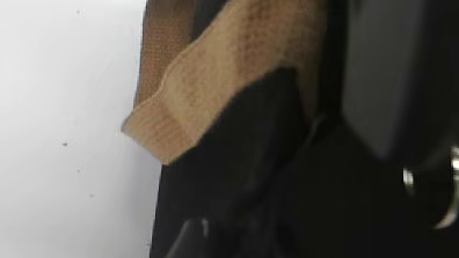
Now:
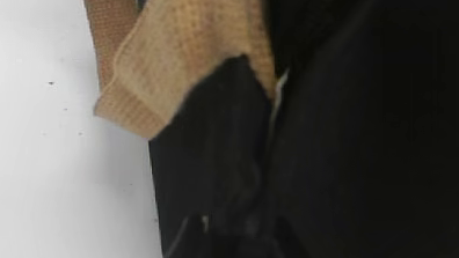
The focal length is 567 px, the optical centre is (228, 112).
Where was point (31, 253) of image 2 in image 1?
out of view
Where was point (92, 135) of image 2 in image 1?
[109, 202]
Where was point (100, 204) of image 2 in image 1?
out of view
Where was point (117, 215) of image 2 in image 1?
out of view
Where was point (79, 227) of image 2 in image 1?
out of view
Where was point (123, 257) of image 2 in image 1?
out of view
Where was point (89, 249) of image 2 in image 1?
out of view
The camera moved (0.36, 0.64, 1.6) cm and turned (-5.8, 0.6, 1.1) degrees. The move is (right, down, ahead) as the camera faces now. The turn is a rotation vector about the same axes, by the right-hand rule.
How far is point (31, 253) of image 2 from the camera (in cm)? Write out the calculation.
Same point in image 1: out of view, so can't triangulate
Estimated depth ≈ 25.5 cm
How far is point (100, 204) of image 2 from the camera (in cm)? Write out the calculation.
Same point in image 1: out of view, so can't triangulate
Estimated depth ≈ 26.8 cm
